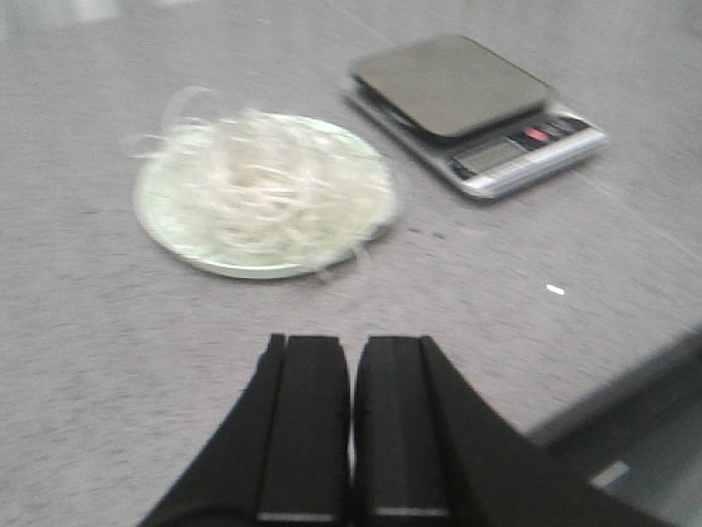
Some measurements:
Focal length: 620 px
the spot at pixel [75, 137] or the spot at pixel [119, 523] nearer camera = The spot at pixel [119, 523].
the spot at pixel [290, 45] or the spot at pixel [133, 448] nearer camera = The spot at pixel [133, 448].
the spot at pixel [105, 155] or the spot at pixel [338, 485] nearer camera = The spot at pixel [338, 485].
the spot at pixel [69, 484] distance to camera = 0.320 m.
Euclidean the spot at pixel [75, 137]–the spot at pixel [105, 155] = 0.043 m.
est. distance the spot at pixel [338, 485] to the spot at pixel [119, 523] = 0.269 m.
